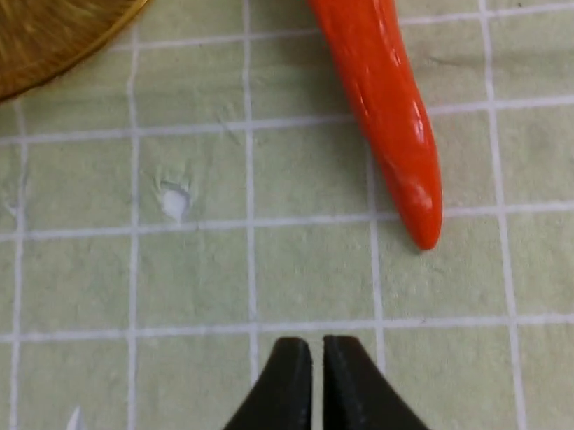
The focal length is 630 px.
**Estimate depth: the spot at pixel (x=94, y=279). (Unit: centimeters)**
~26.1cm

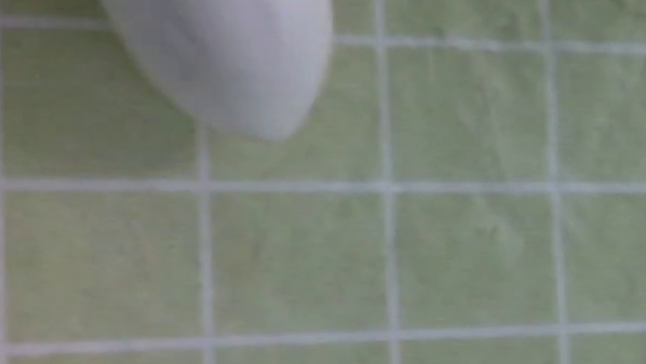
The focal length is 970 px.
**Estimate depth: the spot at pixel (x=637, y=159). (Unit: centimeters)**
~27.3cm

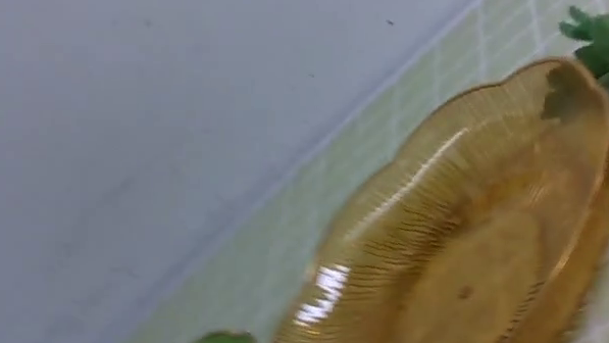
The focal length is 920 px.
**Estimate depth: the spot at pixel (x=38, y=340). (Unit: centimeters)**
~108.2cm

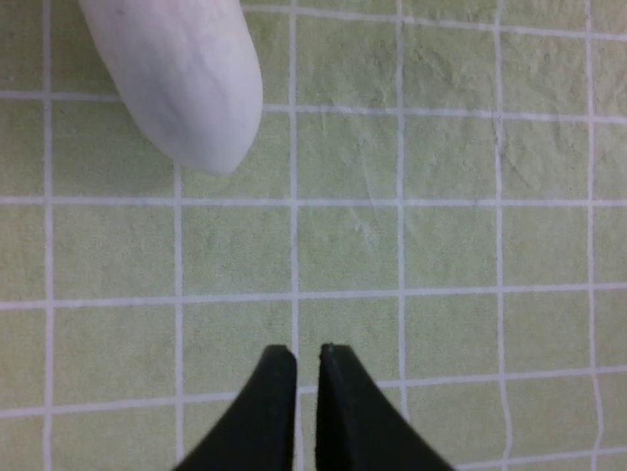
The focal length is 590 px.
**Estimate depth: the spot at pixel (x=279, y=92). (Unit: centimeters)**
~24.7cm

